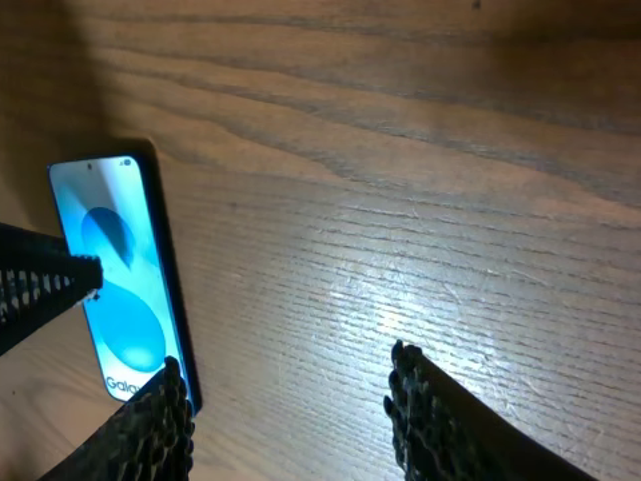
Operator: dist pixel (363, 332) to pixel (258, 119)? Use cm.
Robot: Roughly 10.3 cm in a straight line.
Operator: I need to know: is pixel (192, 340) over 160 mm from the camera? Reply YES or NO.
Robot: YES.
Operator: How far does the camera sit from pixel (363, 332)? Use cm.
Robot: About 19.4 cm.
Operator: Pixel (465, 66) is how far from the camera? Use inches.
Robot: About 5.9 in.
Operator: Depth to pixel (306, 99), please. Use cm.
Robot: Approximately 17.3 cm.
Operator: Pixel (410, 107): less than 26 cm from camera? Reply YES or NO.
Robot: YES.
